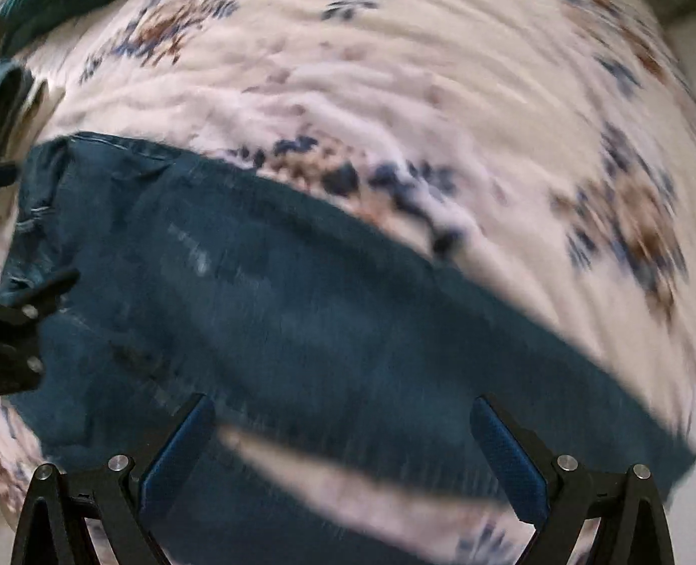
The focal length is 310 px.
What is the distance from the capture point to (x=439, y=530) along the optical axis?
17.1 centimetres

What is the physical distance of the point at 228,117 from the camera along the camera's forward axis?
19.2cm

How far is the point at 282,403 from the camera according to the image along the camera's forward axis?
0.590ft

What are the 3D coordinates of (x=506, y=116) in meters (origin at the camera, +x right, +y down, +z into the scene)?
(0.129, -0.137, 0.203)

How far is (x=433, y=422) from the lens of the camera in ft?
0.587

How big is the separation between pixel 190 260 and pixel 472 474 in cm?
24.6

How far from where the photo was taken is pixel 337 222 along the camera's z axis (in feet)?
0.634

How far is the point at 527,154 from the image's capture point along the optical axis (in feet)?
0.668

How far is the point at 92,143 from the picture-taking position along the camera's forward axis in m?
0.185

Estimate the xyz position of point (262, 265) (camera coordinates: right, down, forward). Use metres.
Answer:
(-0.053, -0.011, 0.190)

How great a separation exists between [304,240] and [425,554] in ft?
0.831

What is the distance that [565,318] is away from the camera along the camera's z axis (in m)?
0.192

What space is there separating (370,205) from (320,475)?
0.587 feet

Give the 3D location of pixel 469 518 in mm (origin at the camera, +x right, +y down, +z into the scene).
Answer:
(95, 177, 173)

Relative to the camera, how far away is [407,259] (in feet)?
0.635

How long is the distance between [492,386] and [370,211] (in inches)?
5.52

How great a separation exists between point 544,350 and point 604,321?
0.224 feet
